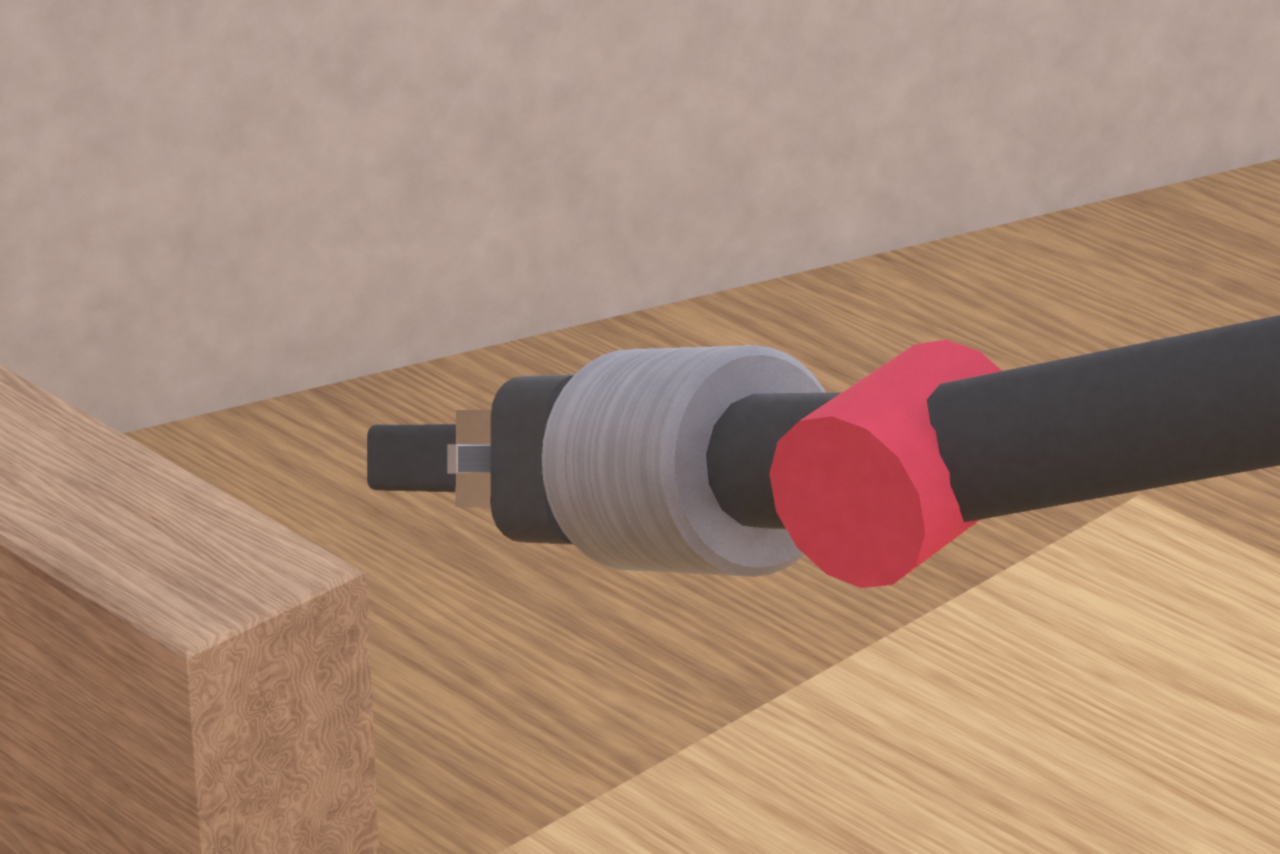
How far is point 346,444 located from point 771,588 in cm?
49.1

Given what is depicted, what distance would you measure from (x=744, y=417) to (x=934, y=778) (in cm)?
61.0

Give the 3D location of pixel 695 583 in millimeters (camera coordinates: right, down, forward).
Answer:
(51, 144, 3406)

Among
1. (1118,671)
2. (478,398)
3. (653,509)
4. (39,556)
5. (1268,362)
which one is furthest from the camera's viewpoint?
(478,398)

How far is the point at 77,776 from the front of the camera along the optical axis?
2.519m

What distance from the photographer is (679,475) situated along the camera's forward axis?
1.145 meters

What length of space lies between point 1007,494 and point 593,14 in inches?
104.70

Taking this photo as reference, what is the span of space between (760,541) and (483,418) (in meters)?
0.129

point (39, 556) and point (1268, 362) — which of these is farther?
point (39, 556)

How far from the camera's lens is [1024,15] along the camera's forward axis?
12.943 feet

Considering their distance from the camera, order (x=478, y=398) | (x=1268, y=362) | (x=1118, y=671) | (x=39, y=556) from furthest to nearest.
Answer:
(x=478, y=398), (x=39, y=556), (x=1118, y=671), (x=1268, y=362)

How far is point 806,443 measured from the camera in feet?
3.567

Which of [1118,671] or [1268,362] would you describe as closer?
[1268,362]

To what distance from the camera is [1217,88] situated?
13.498 feet

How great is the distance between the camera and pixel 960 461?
107.6 centimetres

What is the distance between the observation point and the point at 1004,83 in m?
3.973

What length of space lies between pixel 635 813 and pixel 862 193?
7.560ft

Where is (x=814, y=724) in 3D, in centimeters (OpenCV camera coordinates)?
(8.3, 14.2, 176.2)

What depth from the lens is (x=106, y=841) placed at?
252.1cm

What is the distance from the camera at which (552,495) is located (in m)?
1.196

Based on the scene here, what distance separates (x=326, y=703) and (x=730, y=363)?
134.6cm

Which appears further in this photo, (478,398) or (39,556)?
(478,398)

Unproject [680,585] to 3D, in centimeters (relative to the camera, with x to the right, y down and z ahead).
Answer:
(3.7, 14.6, 340.3)
